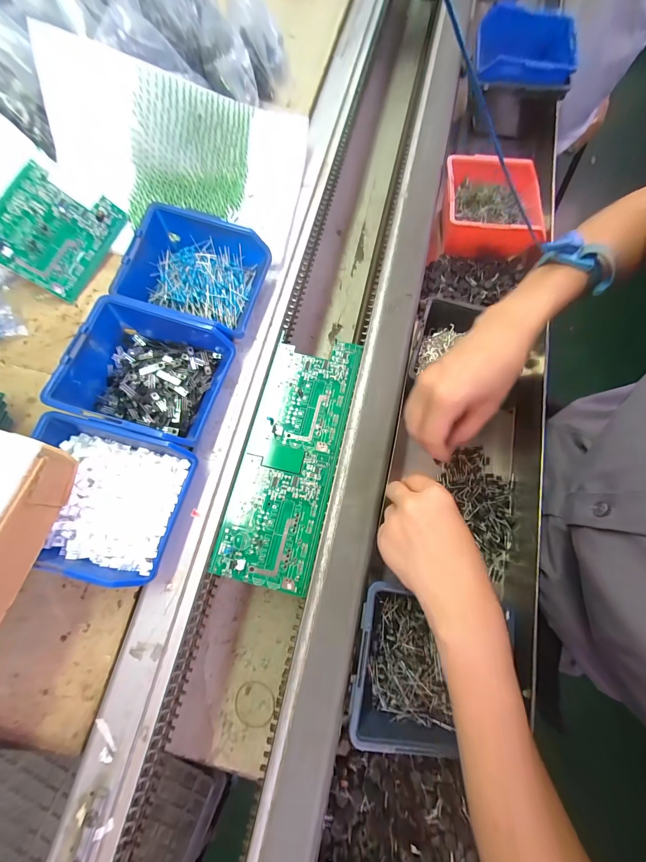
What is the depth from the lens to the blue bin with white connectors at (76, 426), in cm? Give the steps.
Opposite edges: (31, 434), (189, 483)
Physical size parallel to the image plane ≈ 15.0 cm
Apparent size = sqrt((189 - 31)^2 + (483 - 434)^2) = 165 px
Focal length ≈ 310 px
Distance = focal length * physical size / apparent size = 310 * 15.0 / 165 = 28.2 cm
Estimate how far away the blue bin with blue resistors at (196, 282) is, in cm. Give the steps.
Opposite edges: (131, 242), (260, 290)
Physical size parallel to the image plane ≈ 14.7 cm
Apparent size = sqrt((260 - 131)^2 + (290 - 242)^2) = 138 px
Distance = focal length * physical size / apparent size = 310 * 14.7 / 138 = 33.0 cm
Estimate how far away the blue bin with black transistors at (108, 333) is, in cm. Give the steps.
Opposite edges: (69, 345), (216, 397)
Physical size parallel to the image plane ≈ 15.4 cm
Apparent size = sqrt((216 - 69)^2 + (397 - 345)^2) = 156 px
Distance = focal length * physical size / apparent size = 310 * 15.4 / 156 = 30.6 cm
